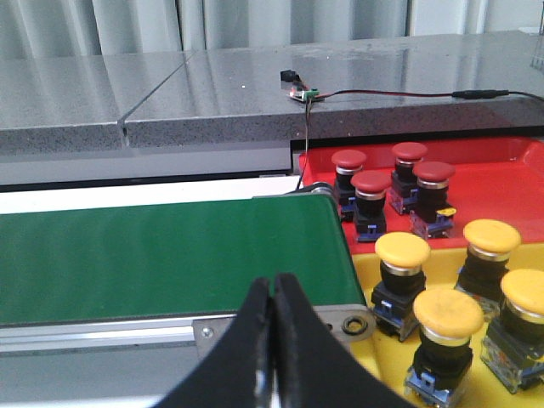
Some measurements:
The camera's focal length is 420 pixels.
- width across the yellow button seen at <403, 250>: 37 mm
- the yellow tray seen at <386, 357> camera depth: 311 mm
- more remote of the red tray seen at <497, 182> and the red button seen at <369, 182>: The red tray
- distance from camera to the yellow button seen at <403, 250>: 295 mm
